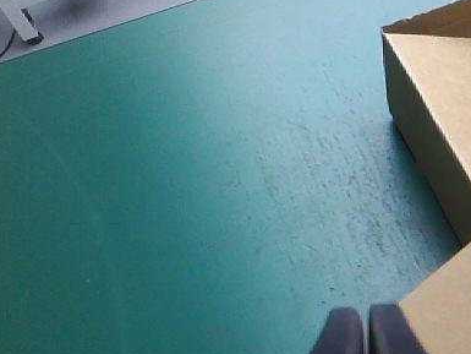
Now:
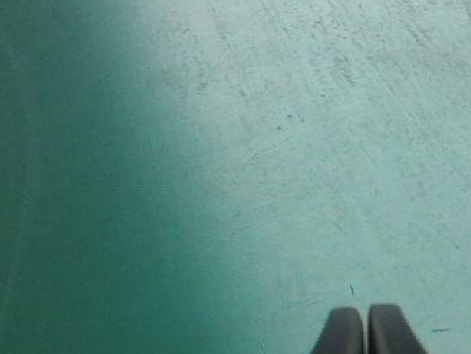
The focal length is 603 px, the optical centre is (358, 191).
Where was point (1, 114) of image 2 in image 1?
[92, 280]
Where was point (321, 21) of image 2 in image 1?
[355, 177]
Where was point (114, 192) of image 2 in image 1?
out of view
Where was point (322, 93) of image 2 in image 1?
[359, 265]
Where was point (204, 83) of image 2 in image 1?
[259, 250]
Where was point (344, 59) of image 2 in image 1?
[377, 225]
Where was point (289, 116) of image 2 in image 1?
[332, 291]
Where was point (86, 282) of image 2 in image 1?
out of view
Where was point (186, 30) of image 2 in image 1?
[239, 183]
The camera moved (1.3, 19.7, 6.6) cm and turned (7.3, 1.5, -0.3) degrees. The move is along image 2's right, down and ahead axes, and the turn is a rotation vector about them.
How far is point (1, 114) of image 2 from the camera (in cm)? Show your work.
In image 1: (92, 280)
Lens distortion: too large to triangulate
Depth ≈ 43.9 cm
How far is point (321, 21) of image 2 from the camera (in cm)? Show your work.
In image 1: (355, 177)
Lens distortion: small
Without the rotation = (355, 177) rotated by (-7.3, -1.5, 0.3) degrees = (339, 254)
Parallax in y = 254 − 21 = 233 px
Pixels from centre = 254 − 191 = 63 px
Depth = (focal length × move down − pixels from centre × move ahead) / parallax = (603 × 19.7 − 63 × 6.6) / 233 = (11879.1 − 415.8) / 233 = 11463.3 / 233 = 49.2 cm
